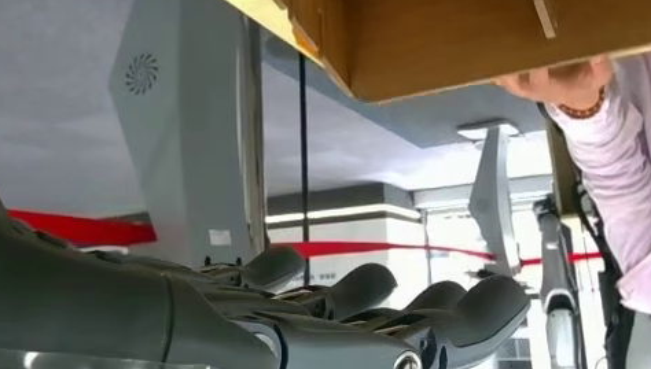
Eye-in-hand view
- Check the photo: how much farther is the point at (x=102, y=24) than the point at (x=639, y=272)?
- about 132cm
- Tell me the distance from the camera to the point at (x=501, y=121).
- about 357cm
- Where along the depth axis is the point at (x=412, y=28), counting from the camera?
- about 26cm
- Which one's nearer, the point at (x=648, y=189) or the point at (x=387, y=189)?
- the point at (x=648, y=189)
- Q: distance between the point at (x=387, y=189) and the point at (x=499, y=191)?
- about 210cm
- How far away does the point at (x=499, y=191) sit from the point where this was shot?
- about 347cm
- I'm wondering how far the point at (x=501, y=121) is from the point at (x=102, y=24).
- about 238cm
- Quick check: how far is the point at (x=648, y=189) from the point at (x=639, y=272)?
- about 12cm
